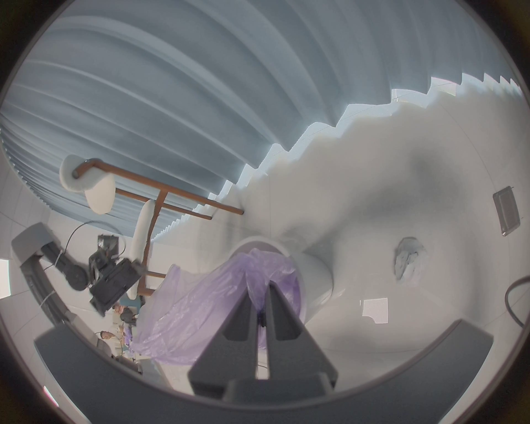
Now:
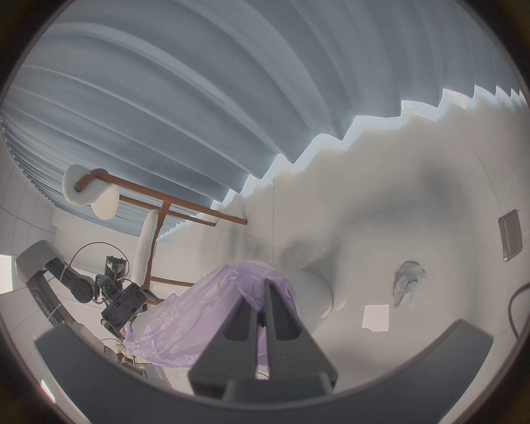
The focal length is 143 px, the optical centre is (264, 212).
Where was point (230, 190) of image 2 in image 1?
[227, 182]
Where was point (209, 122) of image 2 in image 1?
[206, 111]
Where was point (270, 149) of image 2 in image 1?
[266, 139]
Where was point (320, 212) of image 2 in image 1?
[316, 196]
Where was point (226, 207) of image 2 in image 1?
[223, 199]
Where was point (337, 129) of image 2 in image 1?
[330, 116]
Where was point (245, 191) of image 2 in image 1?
[241, 182]
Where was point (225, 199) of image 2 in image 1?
[221, 192]
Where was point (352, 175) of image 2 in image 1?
[346, 159]
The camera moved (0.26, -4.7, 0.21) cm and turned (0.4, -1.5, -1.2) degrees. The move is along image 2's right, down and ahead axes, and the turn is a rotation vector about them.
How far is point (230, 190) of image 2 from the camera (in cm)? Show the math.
Same point in image 1: (227, 182)
Lens distortion: small
With the camera's turn undone = (227, 182) rotated by (-0.4, 1.5, 1.2) degrees = (232, 183)
Parallax in y = 183 - 190 = -7 px, too small to triangulate
Depth by eye ≈ 95.4 cm
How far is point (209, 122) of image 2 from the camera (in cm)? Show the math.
Same point in image 1: (206, 111)
Lens distortion: too large to triangulate
Depth by eye ≈ 44.4 cm
